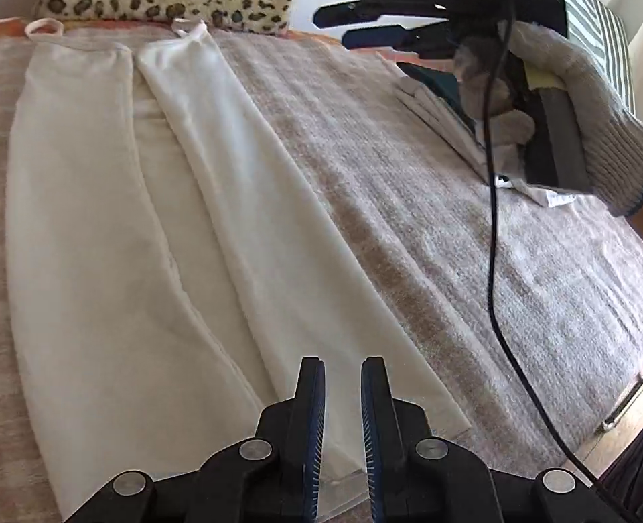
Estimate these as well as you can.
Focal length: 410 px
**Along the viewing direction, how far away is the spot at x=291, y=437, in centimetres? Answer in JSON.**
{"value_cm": 8.2}

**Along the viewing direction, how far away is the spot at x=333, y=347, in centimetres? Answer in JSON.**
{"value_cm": 21.5}

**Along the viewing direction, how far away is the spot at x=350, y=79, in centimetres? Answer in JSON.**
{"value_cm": 48.0}

